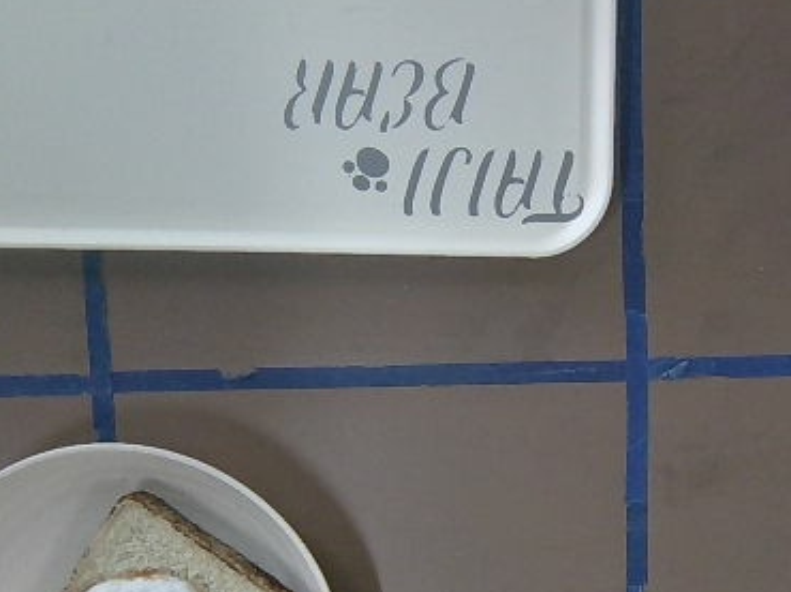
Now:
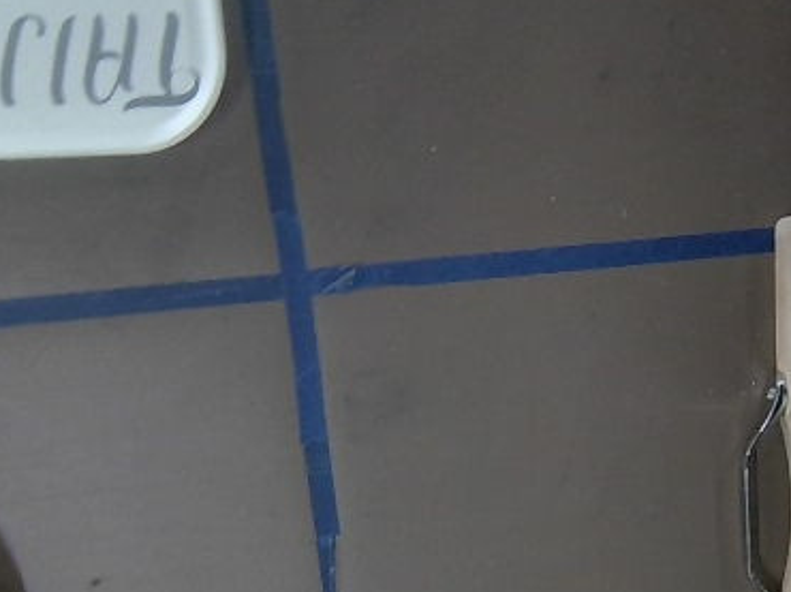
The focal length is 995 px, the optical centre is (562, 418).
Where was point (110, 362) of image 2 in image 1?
[481, 422]
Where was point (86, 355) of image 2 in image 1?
[463, 415]
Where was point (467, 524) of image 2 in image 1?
[756, 587]
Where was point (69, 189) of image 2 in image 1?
[471, 282]
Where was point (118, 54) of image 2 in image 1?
[524, 181]
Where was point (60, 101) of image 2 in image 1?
[475, 214]
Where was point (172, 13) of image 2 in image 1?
[569, 152]
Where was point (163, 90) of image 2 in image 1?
[554, 210]
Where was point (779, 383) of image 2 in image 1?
out of view
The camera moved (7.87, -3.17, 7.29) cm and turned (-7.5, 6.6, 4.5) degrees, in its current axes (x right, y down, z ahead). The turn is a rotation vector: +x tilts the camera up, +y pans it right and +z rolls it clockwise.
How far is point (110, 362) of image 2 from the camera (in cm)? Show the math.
Same point in image 1: (481, 422)
Lens distortion: small
Corrected for the turn = (481, 422) rotated by (7.5, -6.6, -4.5) degrees = (358, 301)
Parallax in x = 358 − 110 = 248 px
Pixels from centre = 358 − 562 = -204 px
Depth = (focal length × move right − pixels from centre × move ahead) / parallax = (995 × 7.87 − (-204) × 7.29) / 248 = (7830.65 − (-1487.16)) / 248 = 9317.81 / 248 = 37.6 cm
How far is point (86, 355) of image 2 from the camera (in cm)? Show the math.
Same point in image 1: (463, 415)
Lens distortion: small
Corrected for the turn = (463, 415) rotated by (7.5, -6.6, -4.5) degrees = (339, 295)
Parallax in x = 339 − 86 = 253 px
Pixels from centre = 339 − 562 = -223 px
Depth = (focal length × move right − pixels from centre × move ahead) / parallax = (995 × 7.87 − (-223) × 7.29) / 253 = (7830.65 − (-1625.67)) / 253 = 9456.32 / 253 = 37.4 cm
